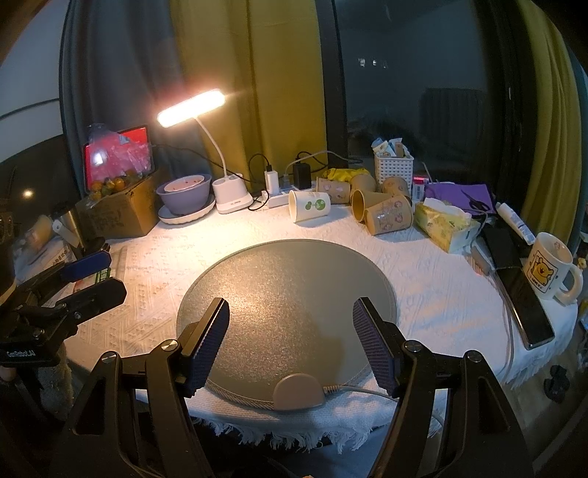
Operator: which one is more distant the surface at 145,319 or the white paper cup at 309,206
Robot: The white paper cup at 309,206 sits farther back.
Operator: What is the Euclidean distance between the round grey mat at 287,294 and the surface at 258,233? Give it in centimetres. A rough figure will do.
Robot: It comes to 20 cm.
Operator: Taking depth into account, what's the distance between the white paper cup at 309,206 and the white tablecloth at 423,279? Give it in centimetres. A rough figure will do.
Robot: Roughly 28 cm.
Operator: More than 50 cm between the camera and the white tablecloth at 423,279?
Robot: No
Operator: Estimate how far the surface at 352,70 lies from the surface at 182,307 in the physical scene. Give it in centimetres. A rough figure will do.
Robot: It's about 73 cm.
